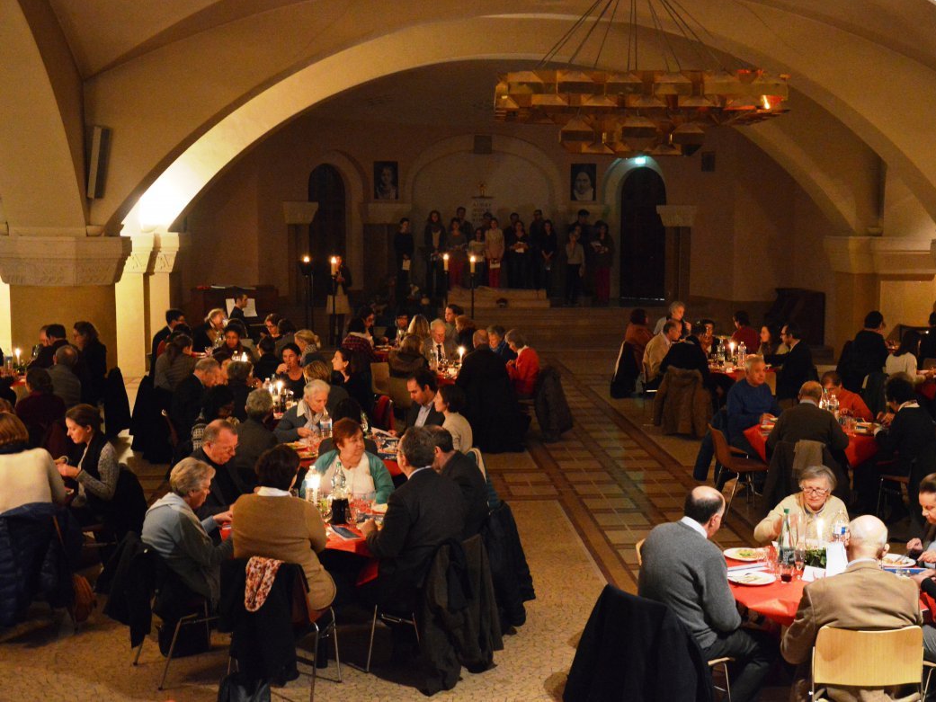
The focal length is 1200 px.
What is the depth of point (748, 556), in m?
5.88
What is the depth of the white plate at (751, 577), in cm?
555.9
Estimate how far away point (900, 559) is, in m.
5.69
